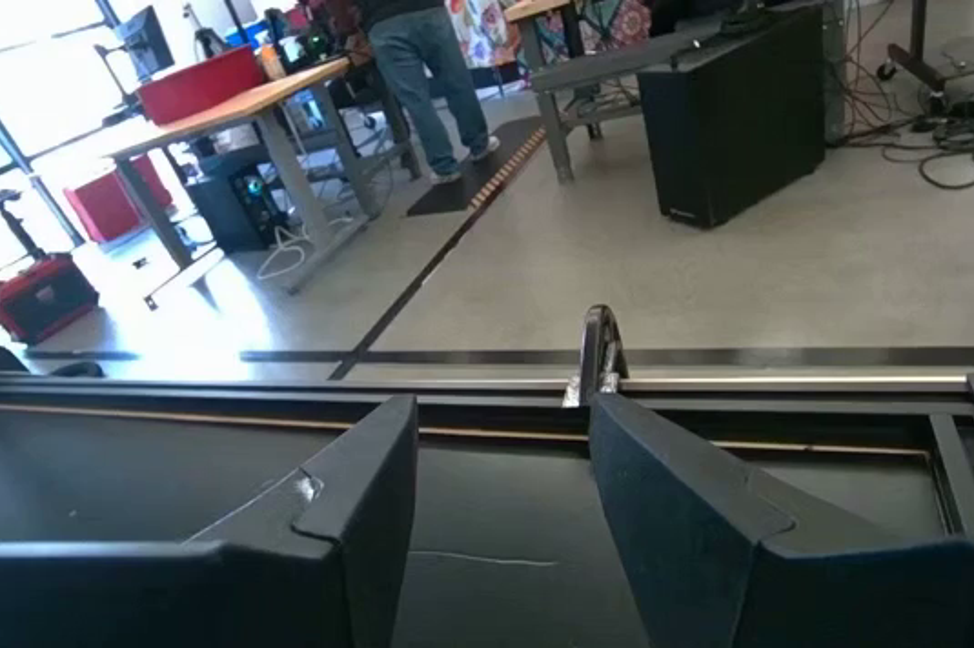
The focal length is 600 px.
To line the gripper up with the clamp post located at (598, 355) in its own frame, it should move 5.6 centimeters to the right and 6.3 centimeters down.
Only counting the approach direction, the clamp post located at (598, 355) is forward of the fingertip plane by 17.7 centimeters.
